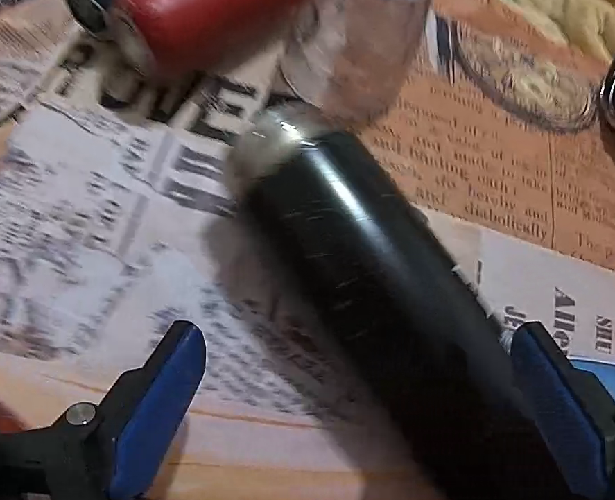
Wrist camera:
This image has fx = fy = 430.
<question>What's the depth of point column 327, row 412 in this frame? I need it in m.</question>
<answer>Around 0.178 m.</answer>
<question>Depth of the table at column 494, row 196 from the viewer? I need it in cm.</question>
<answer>Somewhere near 23.0 cm.</answer>
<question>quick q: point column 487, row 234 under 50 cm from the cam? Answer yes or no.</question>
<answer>Yes</answer>
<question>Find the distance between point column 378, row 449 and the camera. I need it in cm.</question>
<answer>It's about 17.6 cm away.</answer>
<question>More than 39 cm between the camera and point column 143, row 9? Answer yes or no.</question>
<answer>No</answer>
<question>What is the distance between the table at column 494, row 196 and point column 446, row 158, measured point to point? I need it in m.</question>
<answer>roughly 0.037 m</answer>
